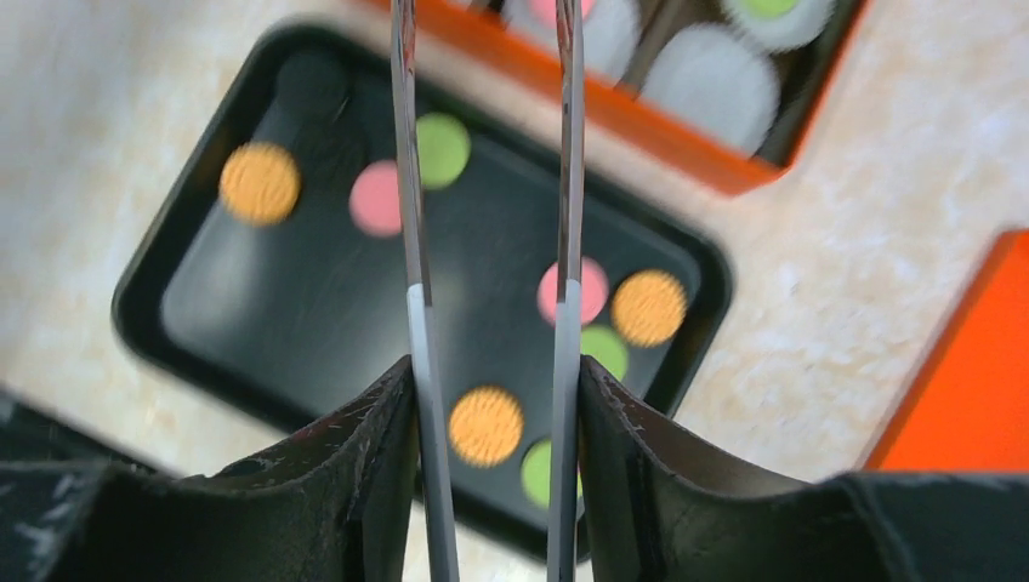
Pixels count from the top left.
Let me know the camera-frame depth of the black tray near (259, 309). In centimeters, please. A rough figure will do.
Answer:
34
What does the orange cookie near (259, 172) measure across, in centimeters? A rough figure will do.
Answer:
5
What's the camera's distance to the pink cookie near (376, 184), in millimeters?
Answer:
343
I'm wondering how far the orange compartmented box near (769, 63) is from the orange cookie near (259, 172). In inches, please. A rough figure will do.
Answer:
14
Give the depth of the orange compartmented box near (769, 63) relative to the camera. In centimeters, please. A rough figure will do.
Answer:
35
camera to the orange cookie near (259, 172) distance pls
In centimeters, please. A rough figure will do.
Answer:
33
